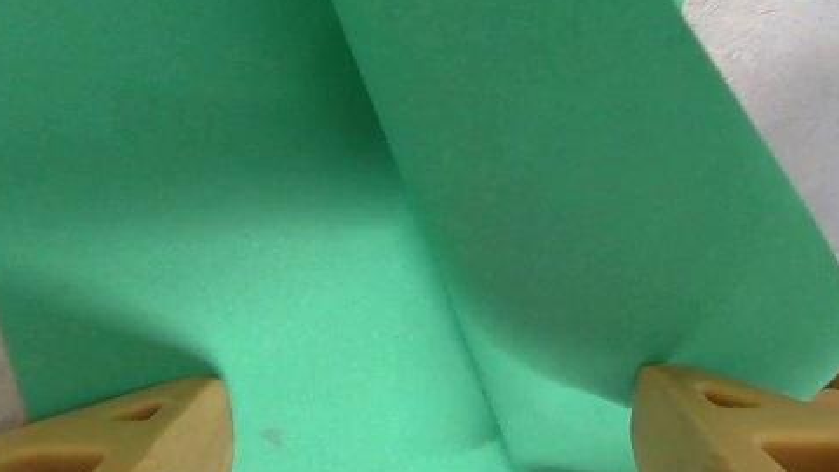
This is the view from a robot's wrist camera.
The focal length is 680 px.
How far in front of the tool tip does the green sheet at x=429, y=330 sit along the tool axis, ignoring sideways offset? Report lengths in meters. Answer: 0.014
